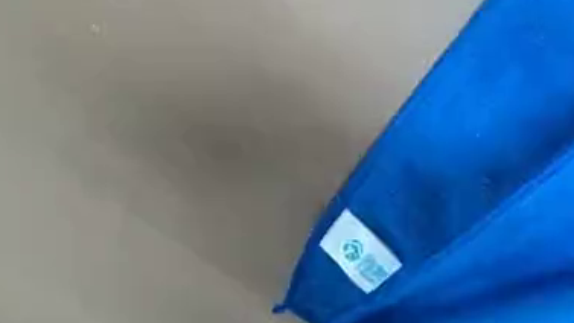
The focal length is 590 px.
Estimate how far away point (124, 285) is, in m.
0.289
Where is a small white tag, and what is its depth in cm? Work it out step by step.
Pixel: (360, 258)
Edge pixels: (341, 269), (375, 234)
Span in the image = sqrt((375 - 341)^2 + (269 - 234)^2) = 49 px
Actual span: about 2.2 cm
Distance = focal length * actual span / span in the image = 590 * 2.2 / 49 = 26.5 cm
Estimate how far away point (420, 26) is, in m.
0.231
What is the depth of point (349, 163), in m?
0.253
